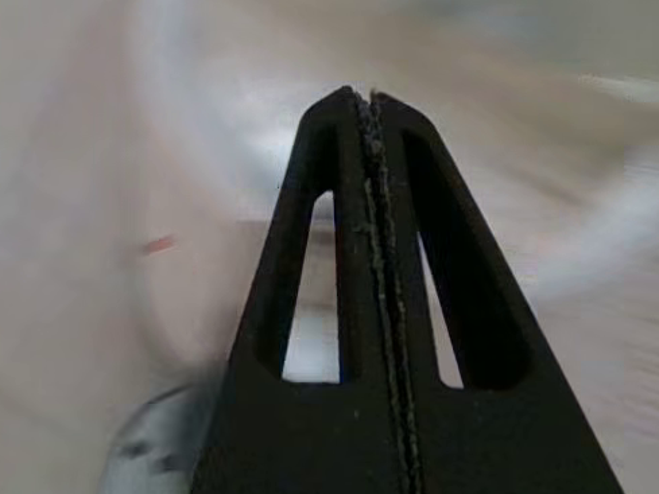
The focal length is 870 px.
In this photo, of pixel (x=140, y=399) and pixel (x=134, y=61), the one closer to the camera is pixel (x=140, y=399).
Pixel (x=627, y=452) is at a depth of 527 mm.
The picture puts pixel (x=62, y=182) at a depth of 524 mm.
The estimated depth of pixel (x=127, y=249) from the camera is 515 mm.
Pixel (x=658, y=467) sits 528 mm from the camera.
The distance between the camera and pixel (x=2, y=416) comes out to 467 mm.
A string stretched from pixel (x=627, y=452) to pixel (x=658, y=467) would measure 20 mm.
